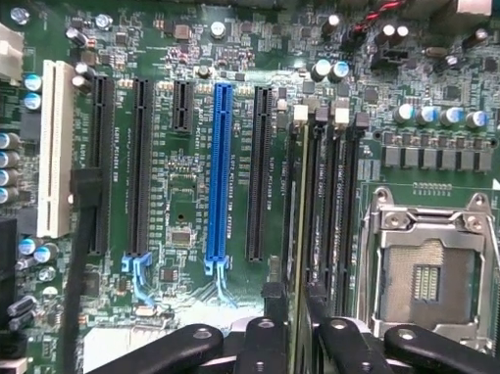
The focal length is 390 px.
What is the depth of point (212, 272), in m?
0.190
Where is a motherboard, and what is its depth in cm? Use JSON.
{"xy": [175, 46], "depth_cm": 20.1}
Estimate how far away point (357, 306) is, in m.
0.210
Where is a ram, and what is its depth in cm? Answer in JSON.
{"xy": [300, 212], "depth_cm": 20.5}
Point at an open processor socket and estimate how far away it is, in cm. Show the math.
Location: (428, 271)
Edge pixels: (361, 262), (493, 272)
Size in the image = √((493 - 361)² + (272 - 262)²) = 132 px
Physical size ≈ 7.6 cm
Depth = focal length × physical size / size in the image = 390 × 7.6 / 132 = 22.5 cm
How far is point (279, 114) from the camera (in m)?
0.205
